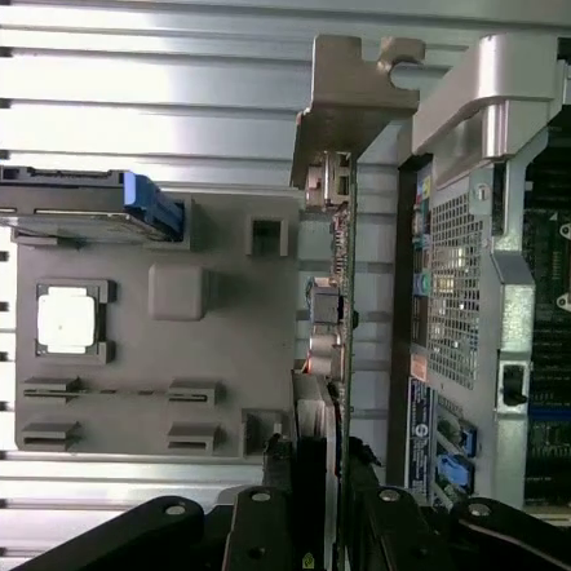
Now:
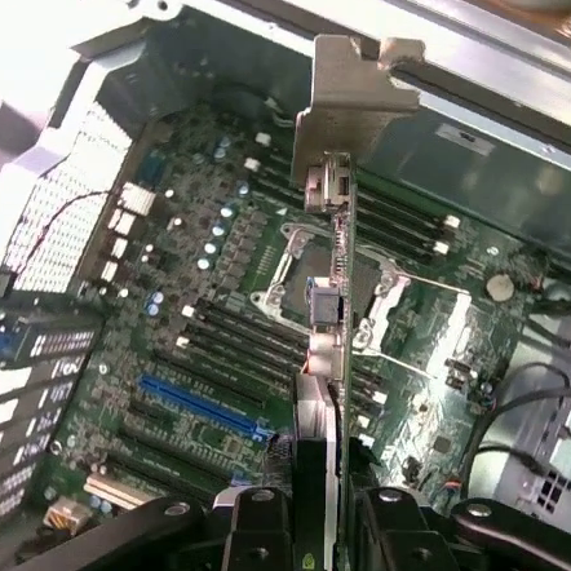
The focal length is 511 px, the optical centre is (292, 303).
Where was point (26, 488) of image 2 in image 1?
hidden
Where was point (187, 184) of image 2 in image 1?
hidden
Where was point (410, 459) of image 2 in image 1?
out of view
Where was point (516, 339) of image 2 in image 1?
out of view
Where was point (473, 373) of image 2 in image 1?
out of view
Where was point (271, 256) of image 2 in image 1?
[559, 260]
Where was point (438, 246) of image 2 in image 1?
out of view
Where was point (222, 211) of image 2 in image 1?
hidden
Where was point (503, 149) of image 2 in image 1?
out of view
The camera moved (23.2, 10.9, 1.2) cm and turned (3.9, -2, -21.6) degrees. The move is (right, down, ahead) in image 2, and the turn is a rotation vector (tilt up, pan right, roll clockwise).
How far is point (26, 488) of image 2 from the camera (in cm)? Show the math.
Same point in image 1: hidden, so can't triangulate
Depth ≈ 36.1 cm
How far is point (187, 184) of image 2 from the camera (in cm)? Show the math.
Same point in image 1: hidden, so can't triangulate
Depth ≈ 37.8 cm
